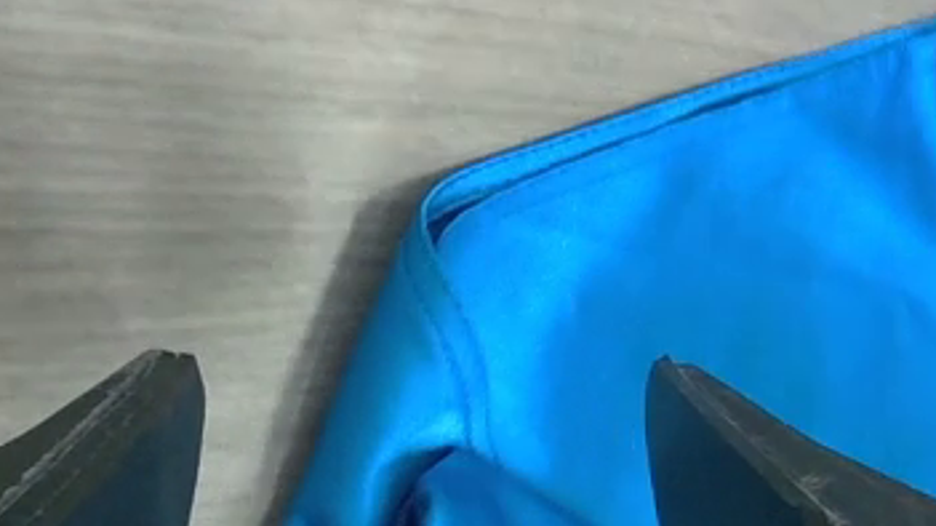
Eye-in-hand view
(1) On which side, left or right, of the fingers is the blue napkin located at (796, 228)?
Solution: Right.
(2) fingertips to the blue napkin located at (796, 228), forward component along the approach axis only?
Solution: 8.6 cm.
